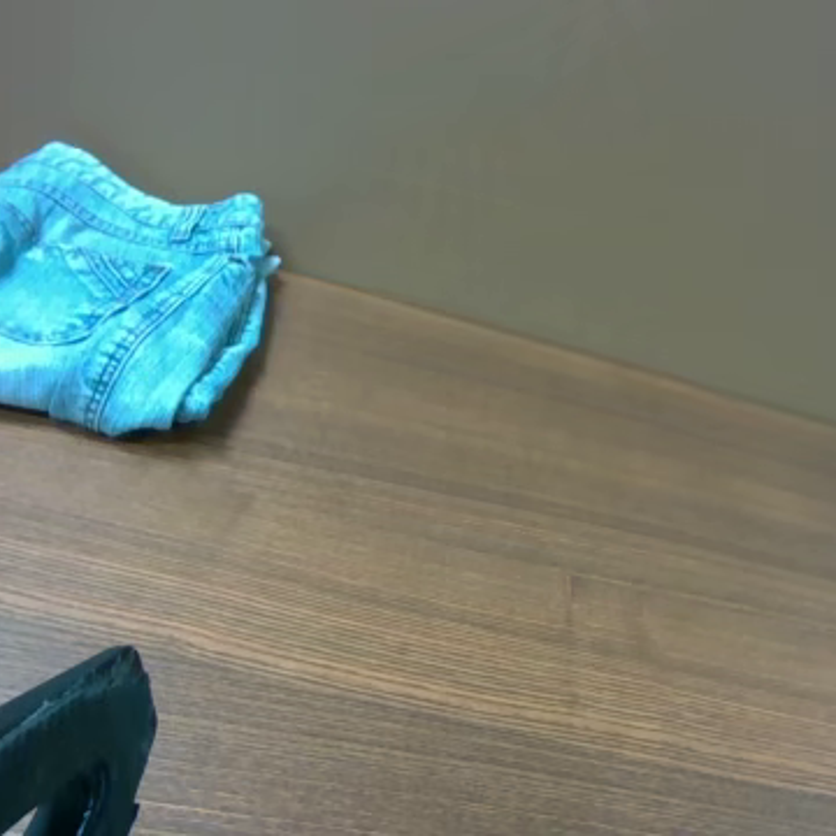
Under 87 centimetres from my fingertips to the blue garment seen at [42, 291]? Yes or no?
Yes.
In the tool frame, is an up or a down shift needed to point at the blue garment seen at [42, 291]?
Down.
